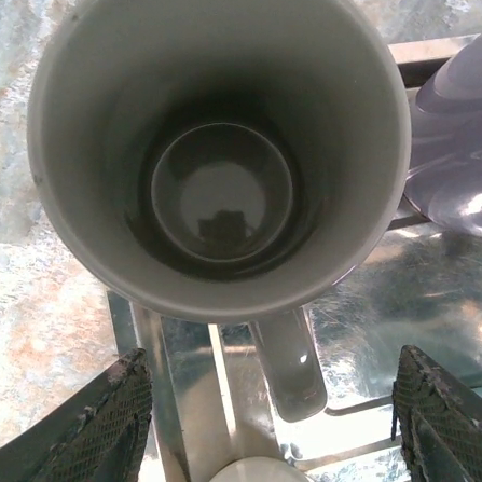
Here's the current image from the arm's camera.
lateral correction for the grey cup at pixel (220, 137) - 2.4 centimeters to the left.
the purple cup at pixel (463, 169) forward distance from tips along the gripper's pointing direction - 7.4 centimeters.
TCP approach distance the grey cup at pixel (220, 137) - 12.5 centimeters.
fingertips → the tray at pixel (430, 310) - 14.4 centimeters.
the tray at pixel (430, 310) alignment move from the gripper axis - 8.1 centimeters to the right, 6.3 centimeters down.
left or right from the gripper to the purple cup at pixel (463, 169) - Right.
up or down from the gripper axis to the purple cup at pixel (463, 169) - Up.
